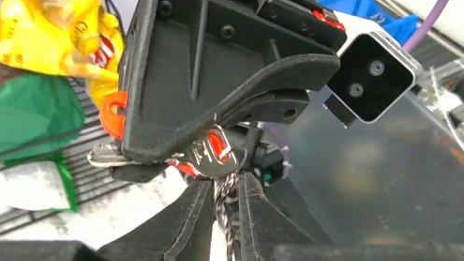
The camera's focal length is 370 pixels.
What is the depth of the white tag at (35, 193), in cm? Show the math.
Actual size ≈ 6.8 cm
Edges: (28, 163), (40, 210)
Size in the image = √((40 - 28)² + (210 - 163)²) = 49 px
Distance from the camera = focal length × actual size / size in the image = 370 × 6.8 / 49 = 51.3 cm
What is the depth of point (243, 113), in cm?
17.6
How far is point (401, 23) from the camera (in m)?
0.799
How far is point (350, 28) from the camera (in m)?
0.207
